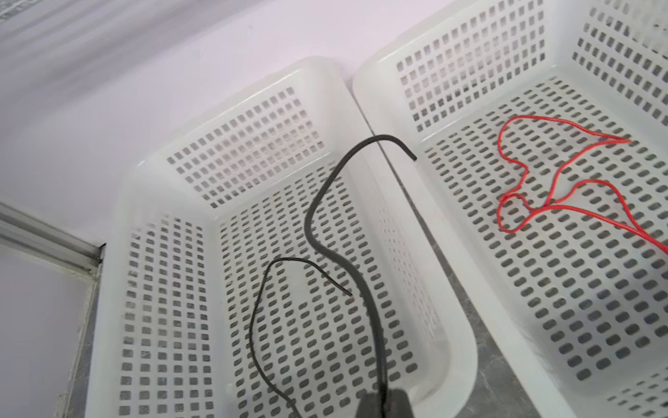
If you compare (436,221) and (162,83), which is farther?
(162,83)

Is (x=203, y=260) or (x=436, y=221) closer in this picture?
(x=436, y=221)

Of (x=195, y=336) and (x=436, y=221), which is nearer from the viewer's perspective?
(x=436, y=221)

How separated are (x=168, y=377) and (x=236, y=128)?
24.3 cm

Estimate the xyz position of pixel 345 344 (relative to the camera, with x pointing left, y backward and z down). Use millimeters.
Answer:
(-12, -296, 117)

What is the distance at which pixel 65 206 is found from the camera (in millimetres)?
498

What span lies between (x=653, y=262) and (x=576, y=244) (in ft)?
0.18

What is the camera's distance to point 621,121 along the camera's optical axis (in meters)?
0.29

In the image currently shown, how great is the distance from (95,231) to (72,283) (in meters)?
0.08

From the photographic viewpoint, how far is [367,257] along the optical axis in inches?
12.99

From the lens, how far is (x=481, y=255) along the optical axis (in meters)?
0.28

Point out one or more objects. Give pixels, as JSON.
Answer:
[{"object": "black cable", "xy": [343, 262]}, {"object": "thinner black wire", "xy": [250, 340]}, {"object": "red cable", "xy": [561, 201]}]

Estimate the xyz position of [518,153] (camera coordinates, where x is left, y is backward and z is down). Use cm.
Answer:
(-19.0, -31.7, -5.3)

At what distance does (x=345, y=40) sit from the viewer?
0.38 metres

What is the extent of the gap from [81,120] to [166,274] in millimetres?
195

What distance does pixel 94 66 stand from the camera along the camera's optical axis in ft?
1.22

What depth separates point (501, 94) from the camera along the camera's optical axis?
14.08 inches

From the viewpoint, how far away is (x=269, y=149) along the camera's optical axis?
16.29 inches
